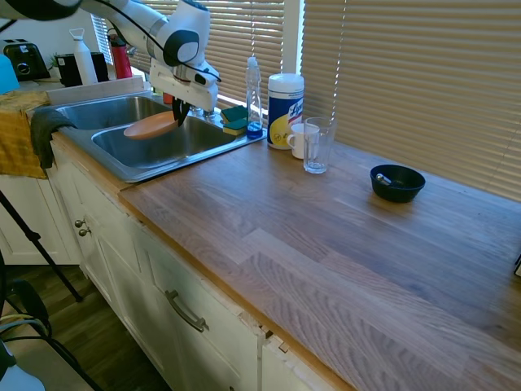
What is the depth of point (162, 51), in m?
0.706
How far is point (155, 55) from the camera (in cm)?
72.7
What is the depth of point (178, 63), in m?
0.737
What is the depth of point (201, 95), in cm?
88.1
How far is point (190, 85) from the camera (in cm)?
87.6
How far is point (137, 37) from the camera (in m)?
0.715
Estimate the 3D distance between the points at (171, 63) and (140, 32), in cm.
8.8
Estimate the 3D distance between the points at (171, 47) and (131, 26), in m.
0.104
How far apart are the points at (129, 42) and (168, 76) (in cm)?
15.0
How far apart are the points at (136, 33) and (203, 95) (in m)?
0.222
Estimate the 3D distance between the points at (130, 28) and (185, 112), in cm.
27.5
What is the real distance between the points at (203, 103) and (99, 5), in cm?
41.1
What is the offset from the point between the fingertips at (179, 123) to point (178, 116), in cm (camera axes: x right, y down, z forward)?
0.4, -1.4, -2.5
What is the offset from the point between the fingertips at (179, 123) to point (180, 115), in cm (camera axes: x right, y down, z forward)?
1.1, -1.7, -3.4
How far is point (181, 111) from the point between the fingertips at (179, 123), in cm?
5.3
